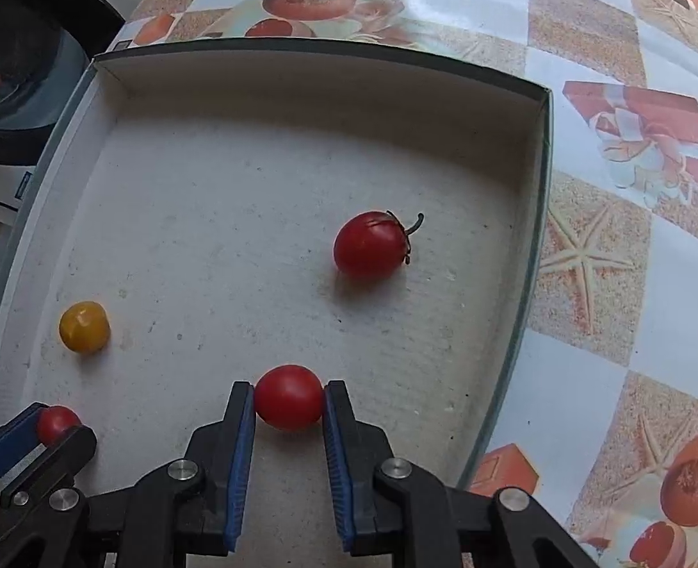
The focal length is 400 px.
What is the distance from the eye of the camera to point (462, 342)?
5.08 inches

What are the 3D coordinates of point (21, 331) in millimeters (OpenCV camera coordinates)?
(-167, 24, 150)

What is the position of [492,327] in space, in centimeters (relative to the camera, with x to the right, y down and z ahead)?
(4.9, 1.4, 12.8)

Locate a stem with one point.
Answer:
[414,226]

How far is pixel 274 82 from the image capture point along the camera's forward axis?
0.15 m

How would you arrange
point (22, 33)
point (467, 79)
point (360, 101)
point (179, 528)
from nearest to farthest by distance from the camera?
point (179, 528) < point (467, 79) < point (360, 101) < point (22, 33)

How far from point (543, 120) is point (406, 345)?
0.292 feet

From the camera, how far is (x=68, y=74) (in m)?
0.54

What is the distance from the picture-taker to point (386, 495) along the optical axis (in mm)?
73

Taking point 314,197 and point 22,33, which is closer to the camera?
point 314,197

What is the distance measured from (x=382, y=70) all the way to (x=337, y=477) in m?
0.13

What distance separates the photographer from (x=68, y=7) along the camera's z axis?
0.963ft

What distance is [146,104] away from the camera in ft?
0.57

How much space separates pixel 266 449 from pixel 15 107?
0.84 meters

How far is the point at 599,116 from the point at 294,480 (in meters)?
0.19

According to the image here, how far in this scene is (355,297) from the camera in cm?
13.7

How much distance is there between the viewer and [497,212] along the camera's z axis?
13.5 centimetres

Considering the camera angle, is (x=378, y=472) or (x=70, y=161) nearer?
(x=378, y=472)
